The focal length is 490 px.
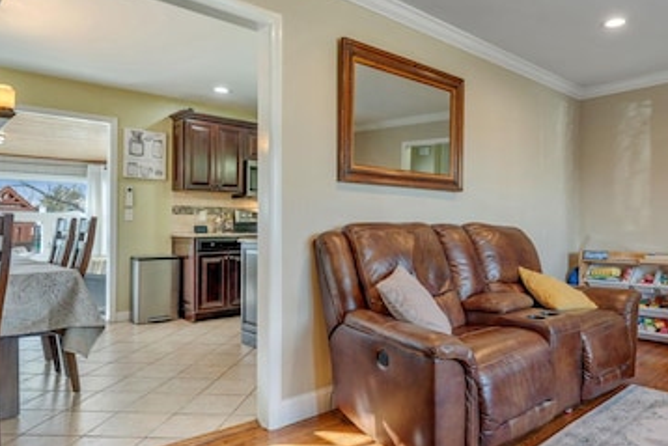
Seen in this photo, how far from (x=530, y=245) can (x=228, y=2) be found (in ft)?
8.70

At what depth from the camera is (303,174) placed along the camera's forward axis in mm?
2727

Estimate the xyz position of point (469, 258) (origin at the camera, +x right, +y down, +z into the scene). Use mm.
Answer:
(914, 239, 3182)

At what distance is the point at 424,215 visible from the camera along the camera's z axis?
3.40 meters

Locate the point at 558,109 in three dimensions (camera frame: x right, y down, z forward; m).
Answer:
(2.21, -1.11, 4.59)

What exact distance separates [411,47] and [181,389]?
2.67 meters

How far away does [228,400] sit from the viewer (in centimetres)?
300

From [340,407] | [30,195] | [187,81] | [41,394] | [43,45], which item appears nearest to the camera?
[340,407]

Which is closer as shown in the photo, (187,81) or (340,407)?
(340,407)

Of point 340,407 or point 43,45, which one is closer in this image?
point 340,407

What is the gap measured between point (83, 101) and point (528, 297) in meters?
4.65

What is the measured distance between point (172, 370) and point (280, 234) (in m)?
1.64

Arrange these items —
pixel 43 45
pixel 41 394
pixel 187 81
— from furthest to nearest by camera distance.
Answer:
pixel 187 81 → pixel 43 45 → pixel 41 394

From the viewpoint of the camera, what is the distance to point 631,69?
163 inches

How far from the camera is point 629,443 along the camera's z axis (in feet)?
7.19

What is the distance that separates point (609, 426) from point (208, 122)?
4959 mm

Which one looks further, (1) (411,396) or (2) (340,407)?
(2) (340,407)

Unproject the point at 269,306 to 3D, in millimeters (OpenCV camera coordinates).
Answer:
(-320, 442, 2620)

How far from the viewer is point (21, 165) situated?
6.30 meters

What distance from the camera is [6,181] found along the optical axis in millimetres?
6289

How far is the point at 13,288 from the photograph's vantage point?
8.60 feet

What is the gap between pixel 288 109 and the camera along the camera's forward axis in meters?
2.66

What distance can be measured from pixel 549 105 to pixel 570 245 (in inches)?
55.7
